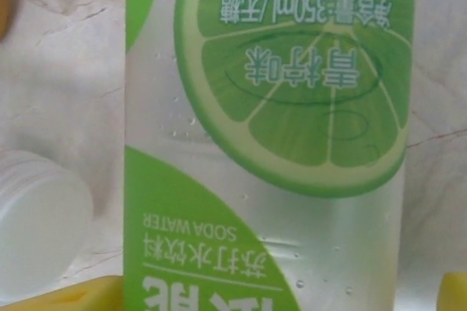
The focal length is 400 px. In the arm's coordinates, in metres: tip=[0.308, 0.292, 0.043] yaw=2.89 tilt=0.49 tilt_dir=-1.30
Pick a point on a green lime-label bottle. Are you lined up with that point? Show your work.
Green lime-label bottle: pixel (262, 154)
Going straight down, the gripper lands at: (283, 294)
Error right in the picture ≈ 0.004 m
Error up in the picture ≈ 0.034 m
Picture right, in the arm's axes = (cos(yaw), sin(yaw)) = (cos(2.89), sin(2.89)) = (-0.969, 0.249)
Picture up, in the arm's axes = (-sin(yaw), cos(yaw)) = (-0.249, -0.969)
Move = error right × picture right + error up × picture up = 0.004 × (-0.969, 0.249) + 0.034 × (-0.249, -0.969) = (-0.012, -0.032) m
Target = tip + move = (0.308, 0.292) + (-0.012, -0.032) = (0.296, 0.260) m
Distance to move = √((-0.012)² + (-0.032)²) = 0.034 m
Lined up (within 0.02 m)? 0.034 ≥ 0.02, so no
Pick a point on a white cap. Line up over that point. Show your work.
White cap: pixel (16, 225)
Going straight down, the gripper lands at: (283, 294)
Error right in the picture ≈ -0.066 m
Error up in the picture ≈ 0.015 m
Picture right, in the arm's axes = (cos(yaw), sin(yaw)) = (cos(2.89), sin(2.89)) = (-0.969, 0.249)
Picture up, in the arm's axes = (-sin(yaw), cos(yaw)) = (-0.249, -0.969)
Move = error right × picture right + error up × picture up = -0.066 × (-0.969, 0.249) + 0.015 × (-0.249, -0.969) = (0.060, -0.031) m
Target = tip + move = (0.308, 0.292) + (0.060, -0.031) = (0.368, 0.261) m
Distance to move = √(0.060² + (-0.031)²) = 0.068 m
Lined up already (within 0.02 m)? 0.068 ≥ 0.02, so no
